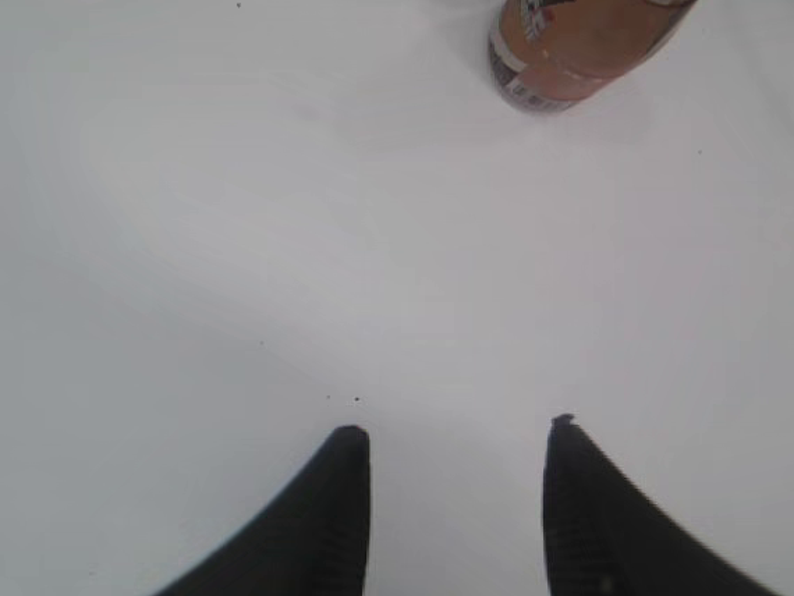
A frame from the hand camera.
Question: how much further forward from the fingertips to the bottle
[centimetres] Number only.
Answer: 17.0

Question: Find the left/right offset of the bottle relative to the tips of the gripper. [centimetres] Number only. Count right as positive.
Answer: 4.0

